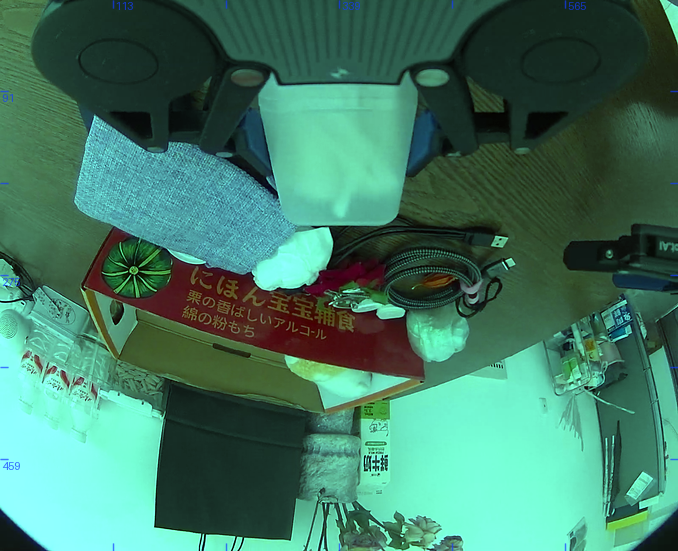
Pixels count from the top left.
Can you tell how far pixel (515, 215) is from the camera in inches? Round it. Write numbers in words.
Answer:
Eight inches
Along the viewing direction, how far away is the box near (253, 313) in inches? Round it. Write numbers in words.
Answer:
Ten inches
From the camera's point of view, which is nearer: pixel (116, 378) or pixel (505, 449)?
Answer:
Pixel (116, 378)
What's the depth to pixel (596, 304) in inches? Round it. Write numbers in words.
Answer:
Thirteen inches
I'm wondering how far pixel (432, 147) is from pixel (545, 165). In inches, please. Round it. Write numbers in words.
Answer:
Five inches
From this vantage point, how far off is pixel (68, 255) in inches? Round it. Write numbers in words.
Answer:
Eleven inches
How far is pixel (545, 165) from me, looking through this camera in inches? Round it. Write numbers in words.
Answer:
Seven inches
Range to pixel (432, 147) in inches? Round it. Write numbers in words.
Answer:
Four inches
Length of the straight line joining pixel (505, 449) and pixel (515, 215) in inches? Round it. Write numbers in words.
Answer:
Forty-seven inches
